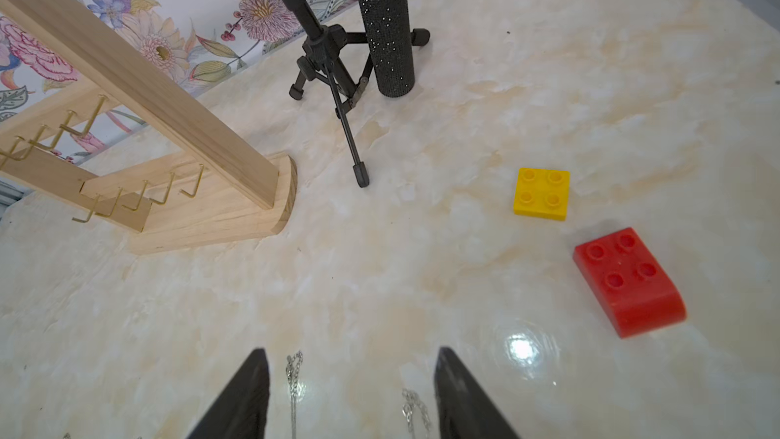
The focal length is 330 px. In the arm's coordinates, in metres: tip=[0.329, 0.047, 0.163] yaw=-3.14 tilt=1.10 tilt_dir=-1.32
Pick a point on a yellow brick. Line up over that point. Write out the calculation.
Yellow brick: pixel (542, 194)
Spot straight below the gripper: (458, 395)
Error right in the image ≈ 0.080 m
Error up in the image ≈ 0.113 m
Image right, in the arm's axes = (cos(yaw), sin(yaw)) = (cos(-3.14), sin(-3.14)) = (-1.000, -0.002)
Image up, in the arm's axes = (-sin(yaw), cos(yaw)) = (0.002, -1.000)
Move = error right * image right + error up * image up = 0.080 * (-1.000, -0.002) + 0.113 * (0.002, -1.000) = (-0.080, -0.113) m
Goal = tip + move = (0.329, 0.047) + (-0.080, -0.113) = (0.249, -0.066) m
Length of the move = sqrt((-0.080)^2 + (-0.113)^2) = 0.138 m
Lined up to begin with (within 0.02 m)? 0.138 >= 0.02, so no
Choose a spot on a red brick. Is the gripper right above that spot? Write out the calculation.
Red brick: pixel (628, 281)
Spot straight below the gripper: (458, 395)
Error right in the image ≈ 0.106 m
Error up in the image ≈ 0.050 m
Image right, in the arm's axes = (cos(yaw), sin(yaw)) = (cos(-3.14), sin(-3.14)) = (-1.000, -0.002)
Image up, in the arm's axes = (-sin(yaw), cos(yaw)) = (0.002, -1.000)
Move = error right * image right + error up * image up = 0.106 * (-1.000, -0.002) + 0.050 * (0.002, -1.000) = (-0.106, -0.050) m
Goal = tip + move = (0.329, 0.047) + (-0.106, -0.050) = (0.223, -0.003) m
Length of the move = sqrt((-0.106)^2 + (-0.050)^2) = 0.117 m
Lined up (within 0.02 m)? 0.117 >= 0.02, so no
